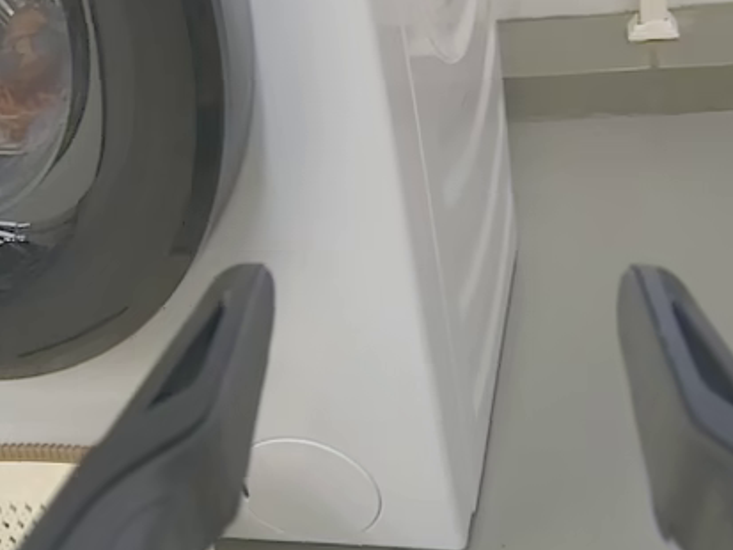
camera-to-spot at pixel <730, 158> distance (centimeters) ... 104.9
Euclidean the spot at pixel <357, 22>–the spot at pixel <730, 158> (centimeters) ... 78.5
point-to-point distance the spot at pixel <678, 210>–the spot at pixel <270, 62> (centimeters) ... 67.9
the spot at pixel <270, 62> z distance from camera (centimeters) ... 43.6
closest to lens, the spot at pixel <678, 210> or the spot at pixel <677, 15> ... spot at pixel <678, 210>
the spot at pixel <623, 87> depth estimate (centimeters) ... 114.5
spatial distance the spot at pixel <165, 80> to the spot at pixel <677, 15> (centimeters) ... 102.2
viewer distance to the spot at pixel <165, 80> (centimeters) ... 41.2
